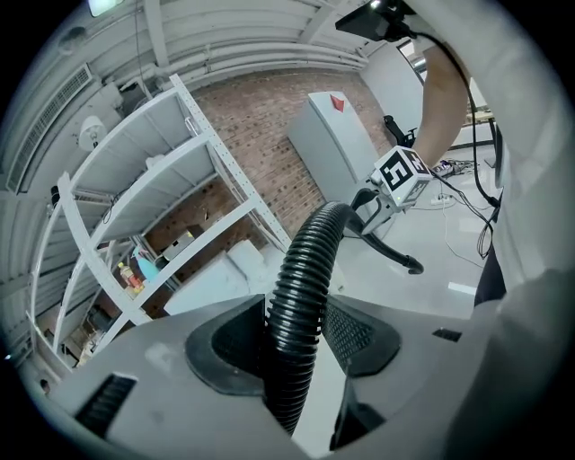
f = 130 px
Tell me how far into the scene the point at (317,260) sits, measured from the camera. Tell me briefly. Approximately 10.3 centimetres.
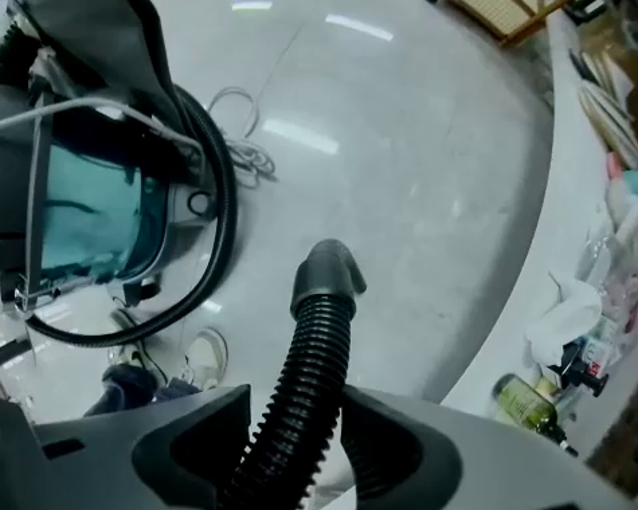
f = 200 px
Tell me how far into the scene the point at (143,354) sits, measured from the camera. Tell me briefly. Approximately 41.9 centimetres.
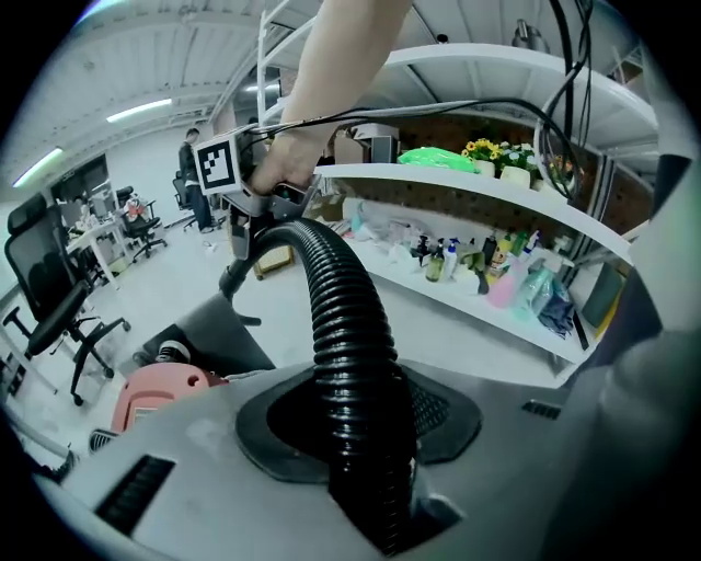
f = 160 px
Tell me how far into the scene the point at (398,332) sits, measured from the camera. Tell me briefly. Approximately 68.1 centimetres.
